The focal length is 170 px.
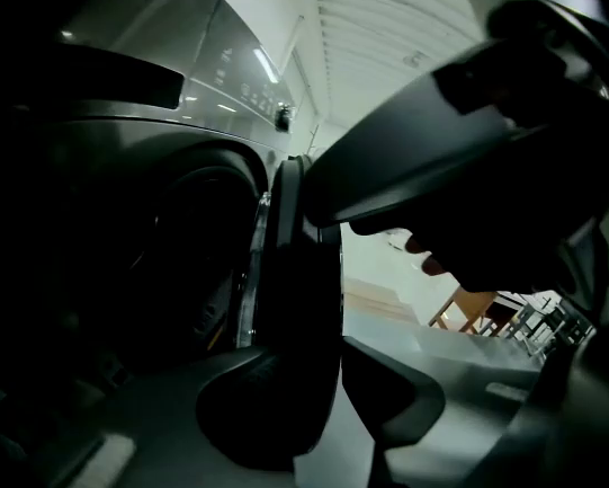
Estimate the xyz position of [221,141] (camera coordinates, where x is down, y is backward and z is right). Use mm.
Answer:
(-117, -171, -96)

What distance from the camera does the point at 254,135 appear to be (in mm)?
234

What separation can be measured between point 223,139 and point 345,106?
486.9cm

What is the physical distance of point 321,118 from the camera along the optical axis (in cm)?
430.3

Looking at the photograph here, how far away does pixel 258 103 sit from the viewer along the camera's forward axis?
7.95 inches

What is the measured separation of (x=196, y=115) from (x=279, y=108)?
21.5 cm

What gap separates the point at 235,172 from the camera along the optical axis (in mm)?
220

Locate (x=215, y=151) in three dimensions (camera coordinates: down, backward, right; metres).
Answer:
(-0.103, -0.169, -0.100)

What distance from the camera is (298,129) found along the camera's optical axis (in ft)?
10.793

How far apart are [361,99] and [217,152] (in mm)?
4290

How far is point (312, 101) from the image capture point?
333.6 cm

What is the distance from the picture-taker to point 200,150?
14.7 cm

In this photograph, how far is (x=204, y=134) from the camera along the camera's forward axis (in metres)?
0.142

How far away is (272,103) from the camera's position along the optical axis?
242mm

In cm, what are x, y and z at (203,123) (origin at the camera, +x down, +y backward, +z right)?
(-11.5, -13.3, -9.8)
